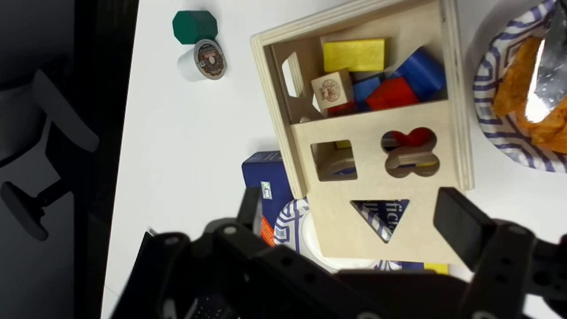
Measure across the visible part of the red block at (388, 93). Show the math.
Actual size ≈ 4.1 cm
Edges: (366, 98), (411, 89)
Size in the image = sqrt((411 - 366)^2 + (98 - 89)^2) = 46 px
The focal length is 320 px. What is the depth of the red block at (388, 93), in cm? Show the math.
Distance from the camera = focal length * actual size / size in the image = 320 * 4.1 / 46 = 28.5 cm
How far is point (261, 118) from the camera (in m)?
0.438
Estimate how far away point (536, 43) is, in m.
0.277
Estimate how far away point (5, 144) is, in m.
1.079
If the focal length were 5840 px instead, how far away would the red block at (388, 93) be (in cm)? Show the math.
Distance from the camera = focal length * actual size / size in the image = 5840 * 4.1 / 46 = 520.5 cm
